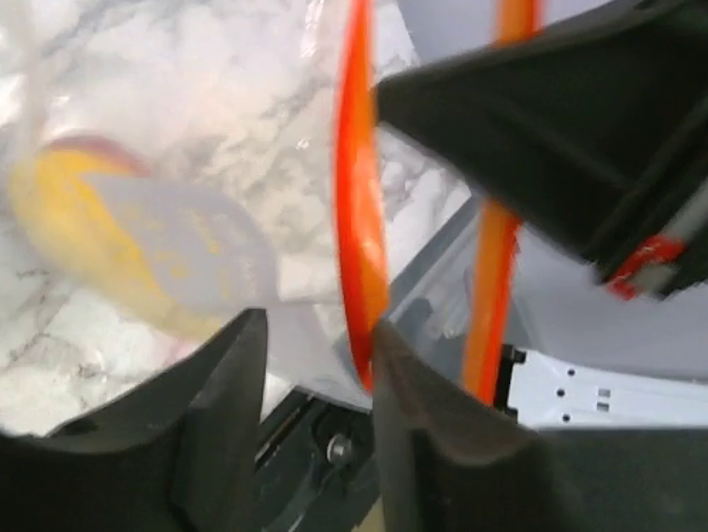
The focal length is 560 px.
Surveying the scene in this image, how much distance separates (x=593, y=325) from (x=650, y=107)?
0.673 meters

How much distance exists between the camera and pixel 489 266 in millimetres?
176

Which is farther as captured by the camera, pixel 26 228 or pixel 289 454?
pixel 289 454

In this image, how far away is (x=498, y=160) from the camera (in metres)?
0.161

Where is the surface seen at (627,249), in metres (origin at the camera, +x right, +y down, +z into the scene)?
(0.069, -0.004, 0.141)

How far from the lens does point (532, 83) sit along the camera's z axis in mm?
148

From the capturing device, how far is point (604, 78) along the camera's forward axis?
0.140 m

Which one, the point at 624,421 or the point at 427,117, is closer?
the point at 427,117

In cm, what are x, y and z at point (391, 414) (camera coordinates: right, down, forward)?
(0.6, 2.5, 9.5)

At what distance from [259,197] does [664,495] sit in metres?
0.446

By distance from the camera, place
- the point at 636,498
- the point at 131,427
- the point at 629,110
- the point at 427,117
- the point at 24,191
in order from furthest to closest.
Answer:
the point at 24,191, the point at 427,117, the point at 629,110, the point at 131,427, the point at 636,498

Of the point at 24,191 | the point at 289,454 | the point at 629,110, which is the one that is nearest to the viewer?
the point at 629,110

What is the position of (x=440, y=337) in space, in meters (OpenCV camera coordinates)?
(0.094, 0.079, 0.617)

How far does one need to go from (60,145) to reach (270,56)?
204 millimetres

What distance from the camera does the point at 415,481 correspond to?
0.064m

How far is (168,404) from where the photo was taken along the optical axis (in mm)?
84

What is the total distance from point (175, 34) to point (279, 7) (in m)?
0.116

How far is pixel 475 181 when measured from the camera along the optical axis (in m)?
0.167

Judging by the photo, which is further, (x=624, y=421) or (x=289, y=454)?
(x=289, y=454)

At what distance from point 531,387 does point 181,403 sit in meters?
0.384

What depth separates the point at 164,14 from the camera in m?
0.407

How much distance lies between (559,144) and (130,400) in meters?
0.124

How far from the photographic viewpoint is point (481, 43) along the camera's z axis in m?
0.621
